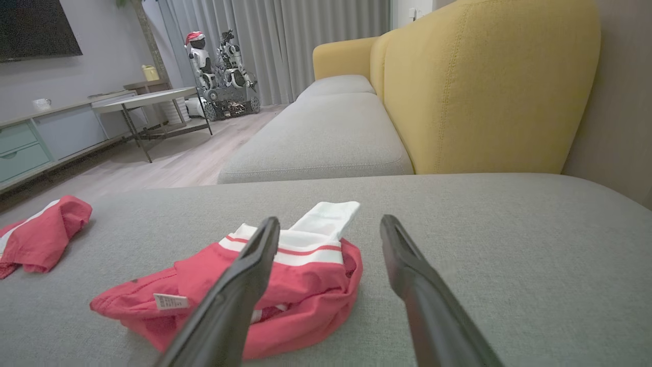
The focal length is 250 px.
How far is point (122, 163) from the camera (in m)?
2.063
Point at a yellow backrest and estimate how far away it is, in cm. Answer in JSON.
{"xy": [492, 61], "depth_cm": 45.2}
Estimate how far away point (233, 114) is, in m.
3.204
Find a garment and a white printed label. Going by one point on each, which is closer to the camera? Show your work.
Garment: at (44, 233), depth ≈ 35.7 cm
White printed label: at (168, 302), depth ≈ 21.2 cm
Depths: 21.2 < 35.7
Closer to the camera: white printed label
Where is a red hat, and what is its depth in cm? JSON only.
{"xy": [195, 36], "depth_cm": 313.2}
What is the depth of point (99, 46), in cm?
242.7
